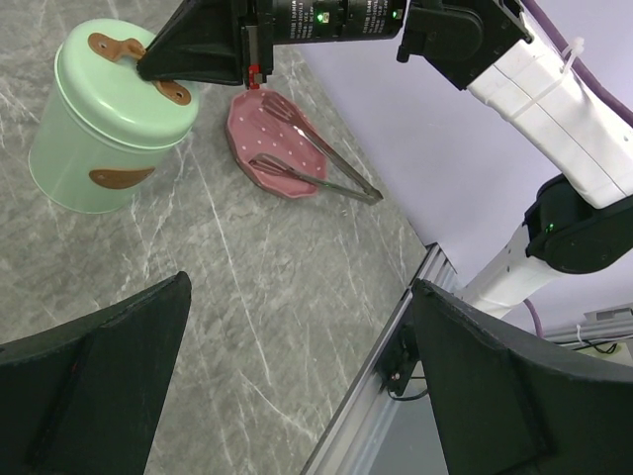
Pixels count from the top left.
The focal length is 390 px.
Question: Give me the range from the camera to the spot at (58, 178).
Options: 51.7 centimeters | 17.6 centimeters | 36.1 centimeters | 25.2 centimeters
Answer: 36.1 centimeters

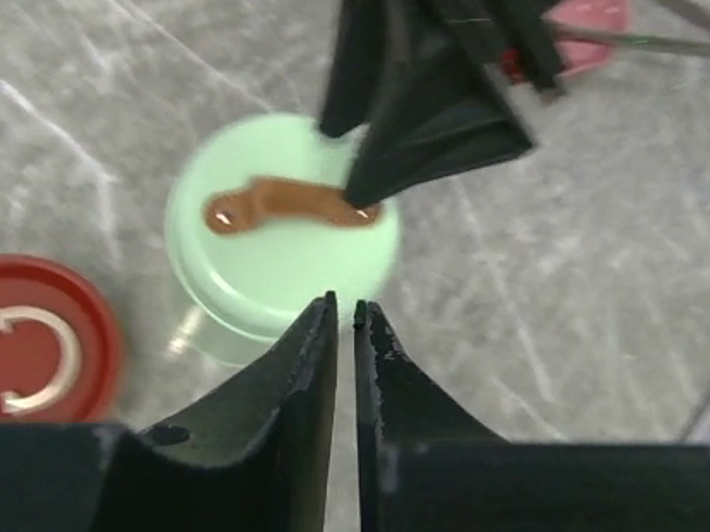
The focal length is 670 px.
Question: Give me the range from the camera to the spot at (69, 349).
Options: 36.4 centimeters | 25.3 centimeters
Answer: 36.4 centimeters

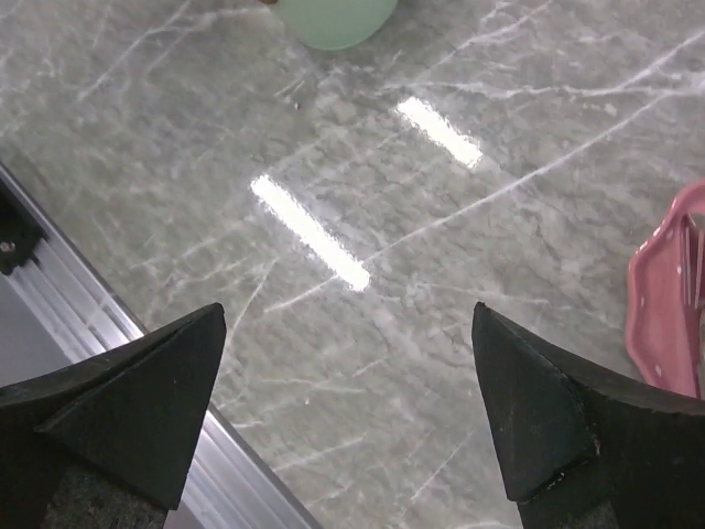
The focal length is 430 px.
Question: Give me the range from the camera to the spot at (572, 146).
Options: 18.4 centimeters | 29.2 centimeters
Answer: 29.2 centimeters

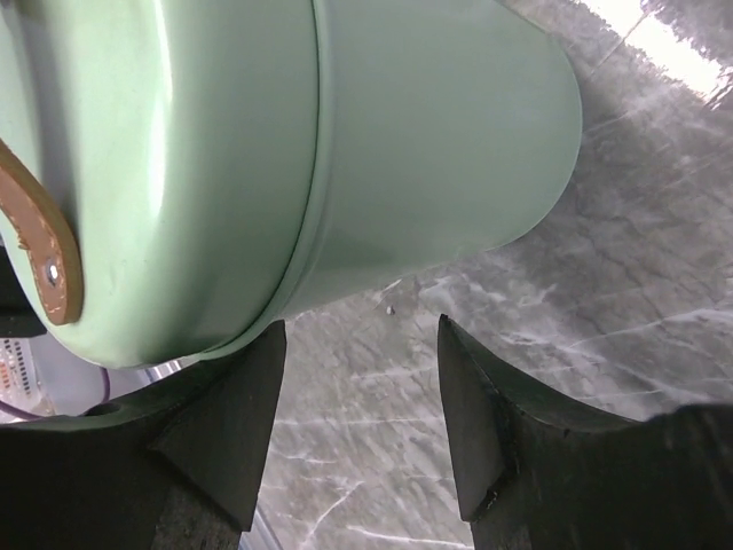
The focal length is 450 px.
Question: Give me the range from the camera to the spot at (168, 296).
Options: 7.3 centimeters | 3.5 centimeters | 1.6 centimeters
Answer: 7.3 centimeters

